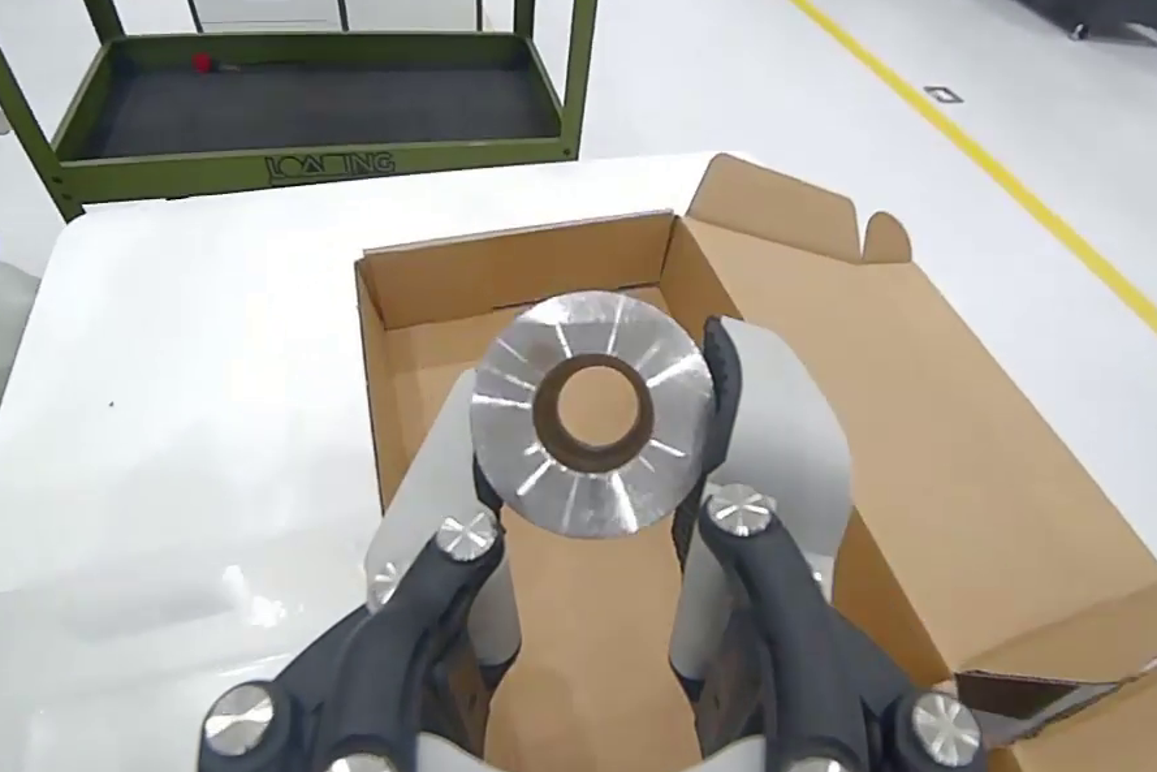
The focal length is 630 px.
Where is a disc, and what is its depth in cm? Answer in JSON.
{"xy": [566, 484], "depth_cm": 10.1}
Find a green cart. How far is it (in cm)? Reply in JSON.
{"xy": [167, 112], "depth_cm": 86.8}
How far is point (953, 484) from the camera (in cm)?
35.7
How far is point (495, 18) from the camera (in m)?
2.060
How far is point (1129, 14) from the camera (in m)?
2.830
